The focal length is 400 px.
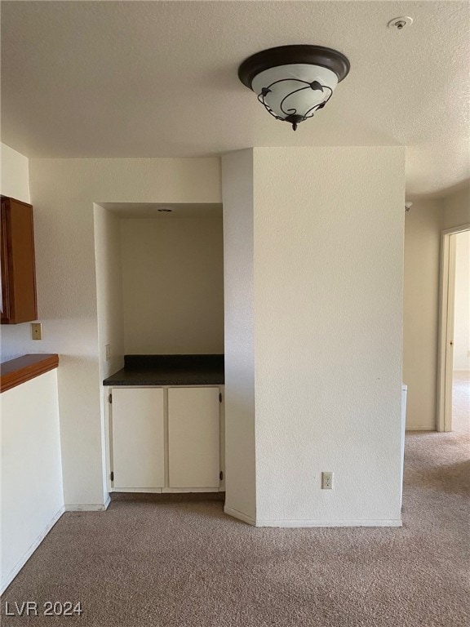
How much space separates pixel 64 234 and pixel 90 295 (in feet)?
1.40

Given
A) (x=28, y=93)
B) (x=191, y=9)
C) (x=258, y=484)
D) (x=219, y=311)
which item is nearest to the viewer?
(x=191, y=9)

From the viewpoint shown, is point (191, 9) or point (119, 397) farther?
point (119, 397)

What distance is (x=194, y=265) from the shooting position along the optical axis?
324 centimetres

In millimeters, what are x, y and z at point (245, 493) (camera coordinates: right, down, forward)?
(65, 1138, 2506)

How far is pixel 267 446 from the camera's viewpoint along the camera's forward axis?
2.43 meters

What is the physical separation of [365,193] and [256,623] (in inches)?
89.0

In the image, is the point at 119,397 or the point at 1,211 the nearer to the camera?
the point at 1,211

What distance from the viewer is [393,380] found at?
240 cm

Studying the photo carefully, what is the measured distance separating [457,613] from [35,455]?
2308 mm

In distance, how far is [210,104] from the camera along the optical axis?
174cm

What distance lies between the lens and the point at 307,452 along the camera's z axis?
95.5 inches

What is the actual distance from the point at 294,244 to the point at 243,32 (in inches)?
48.9

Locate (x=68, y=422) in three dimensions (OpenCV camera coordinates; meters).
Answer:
(-1.12, 0.73, 2.65)

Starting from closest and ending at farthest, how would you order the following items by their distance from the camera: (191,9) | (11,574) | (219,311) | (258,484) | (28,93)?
(191,9), (28,93), (11,574), (258,484), (219,311)

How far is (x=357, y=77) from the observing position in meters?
1.52

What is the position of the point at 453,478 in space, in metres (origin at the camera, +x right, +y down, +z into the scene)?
(1.68, 1.27, 3.04)

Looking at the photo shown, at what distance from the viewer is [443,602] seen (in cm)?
185

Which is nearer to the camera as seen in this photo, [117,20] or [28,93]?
[117,20]

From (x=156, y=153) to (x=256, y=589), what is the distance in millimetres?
2454

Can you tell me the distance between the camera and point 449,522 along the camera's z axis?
2.47 m

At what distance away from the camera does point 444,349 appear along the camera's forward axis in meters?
3.96

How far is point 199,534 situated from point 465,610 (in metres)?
1.39
